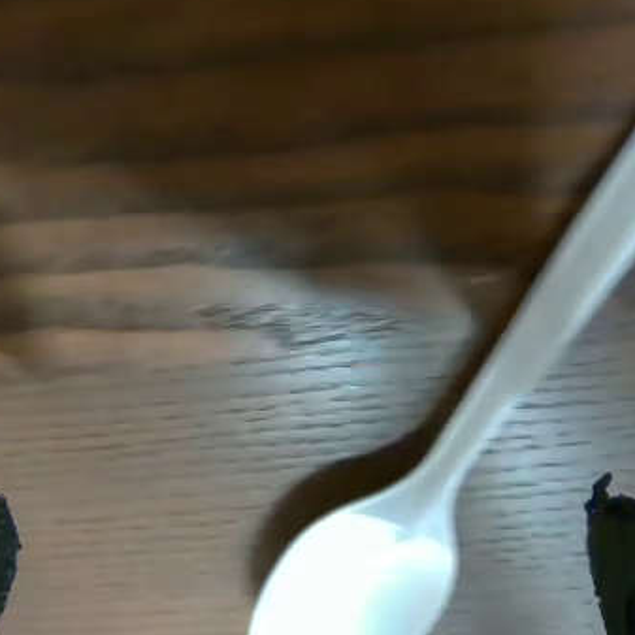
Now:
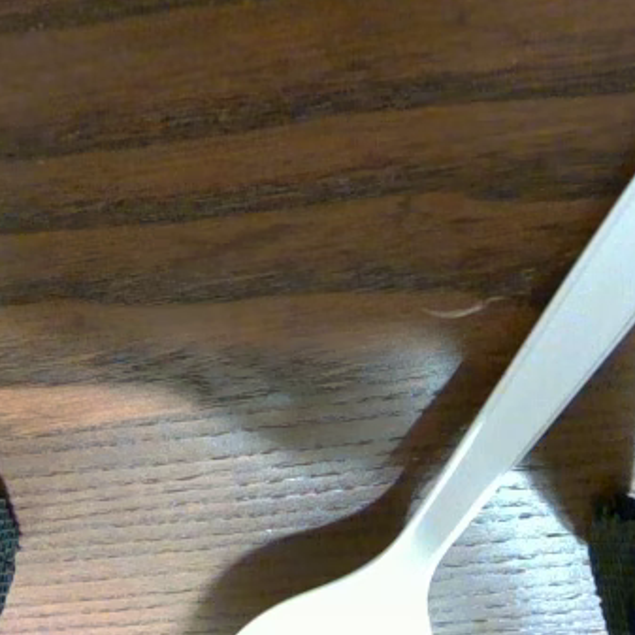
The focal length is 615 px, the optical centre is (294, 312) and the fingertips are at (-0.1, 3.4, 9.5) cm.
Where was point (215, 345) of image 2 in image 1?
[293, 301]
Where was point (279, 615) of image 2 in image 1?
[329, 526]
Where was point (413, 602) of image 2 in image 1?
[436, 521]
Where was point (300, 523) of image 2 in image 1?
[352, 449]
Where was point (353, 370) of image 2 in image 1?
[397, 321]
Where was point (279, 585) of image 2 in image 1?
[333, 503]
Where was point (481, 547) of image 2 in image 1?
[493, 475]
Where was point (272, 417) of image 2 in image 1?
[335, 358]
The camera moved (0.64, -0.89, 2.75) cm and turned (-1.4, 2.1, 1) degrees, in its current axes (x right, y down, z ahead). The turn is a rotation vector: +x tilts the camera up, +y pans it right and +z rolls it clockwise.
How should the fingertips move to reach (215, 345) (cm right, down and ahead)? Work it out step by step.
Same point in image 1: (293, 301)
Lens distortion: small
Corrected for the turn = (293, 301) rotated by (1.4, -2.1, -1) degrees = (270, 286)
Disparity in y = 286 - 345 = -59 px
Pixels from centre = 286 - 312 = -26 px
Depth = (focal length × move down - pixels from centre × move ahead) / disparity = (615 × (-0.89) - (-26) × 2.75) / (-59) = (-547.35 - (-71.5)) / (-59) = -475.85 / (-59) = 8.1 cm
Right of the camera = (x - centre x) × depth / focal length = (215 - 294) × 8.1 / 615 = -1.0 cm
Down from the camera = (y - centre y) × depth / focal length = (345 - 312) × 8.1 / 615 = 0.4 cm
From the fingertips = (right, down, depth) - fingertips = (-1.0, 0.4, 8.1) - (-0.1, 3.4, 9.5) = (-0.9, -3.0, -1.4) cm
Between the fingers? no
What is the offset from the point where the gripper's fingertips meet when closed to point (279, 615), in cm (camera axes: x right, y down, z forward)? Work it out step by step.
Same point in image 1: (329, 526)
Lens distortion: small
Corrected for the turn = (329, 526) rotated by (1.4, -2.1, -1) degrees = (310, 509)
Disparity in y = 509 - 615 = -106 px
Pixels from centre = 509 - 312 = 197 px
Depth = (focal length × move down - pixels from centre × move ahead) / disparity = (615 × (-0.89) - 197 × 2.75) / (-106) = (-547.35 - 541.75) / (-106) = -1089.1 / (-106) = 10.3 cm
Right of the camera = (x - centre x) × depth / focal length = (279 - 294) × 10.3 / 615 = -0.3 cm
Down from the camera = (y - centre y) × depth / focal length = (615 - 312) × 10.3 / 615 = 5.1 cm
From the fingertips = (right, down, depth) - fingertips = (-0.3, 5.1, 10.3) - (-0.1, 3.4, 9.5) = (-0.2, 1.7, 0.8) cm
Between the fingers? no
